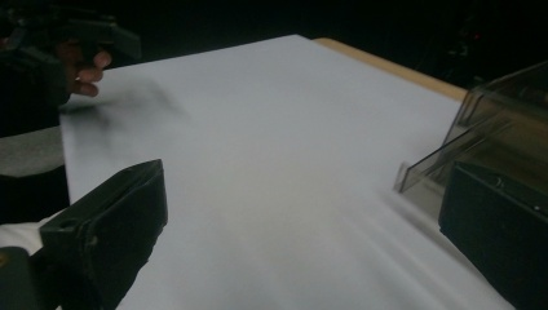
Query: What depth does the camera see the point at (206, 120) at?
Result: 37.1 centimeters
Query: What's the range from the camera to the point at (255, 181)?
Result: 28.3 centimeters
Query: Which of the point at (20, 32) and the point at (116, 137) is the camera farther from?
Result: the point at (116, 137)
Query: how far between the point at (116, 137) and the point at (282, 48)
Result: 39.2 centimeters
Query: Need depth of the point at (93, 93) from the camera.
Result: 37.3 centimeters
Query: Report the depth value at the point at (394, 124).
Result: 36.9 centimeters
